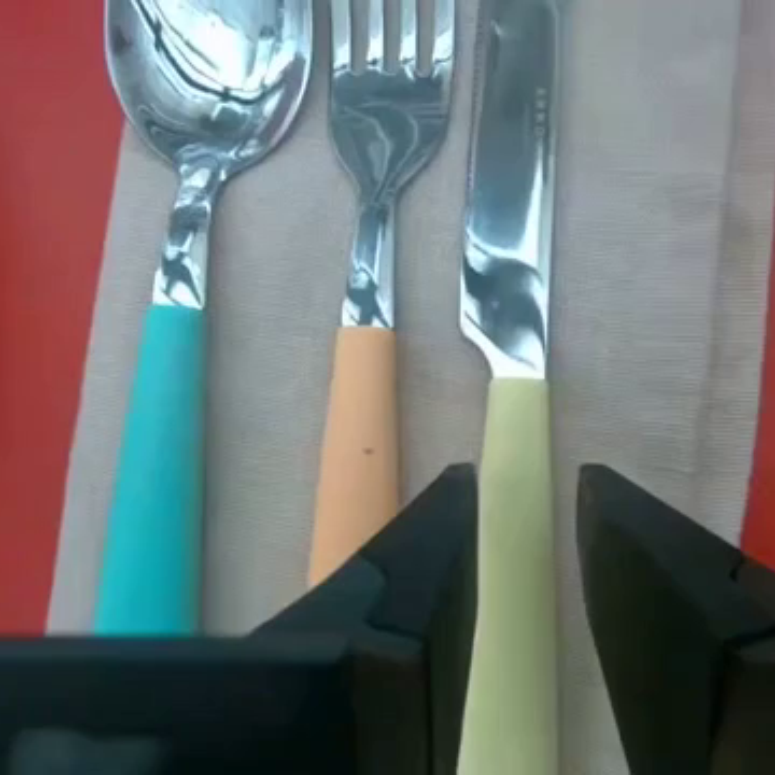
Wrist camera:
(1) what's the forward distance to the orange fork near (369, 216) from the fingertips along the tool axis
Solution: I'd say 3.7 cm.
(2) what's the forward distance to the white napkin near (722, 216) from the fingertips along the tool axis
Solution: I'd say 2.9 cm.
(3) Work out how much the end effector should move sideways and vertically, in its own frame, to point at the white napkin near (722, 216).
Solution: Move the gripper 3.5 cm right and 4.1 cm up.
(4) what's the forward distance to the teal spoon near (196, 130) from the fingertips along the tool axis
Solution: I'd say 5.0 cm.
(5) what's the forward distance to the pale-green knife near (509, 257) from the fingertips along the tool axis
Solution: I'd say 2.8 cm.
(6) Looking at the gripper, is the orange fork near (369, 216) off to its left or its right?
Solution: Going by the photo, left.
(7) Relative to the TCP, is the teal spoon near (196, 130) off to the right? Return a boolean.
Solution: False
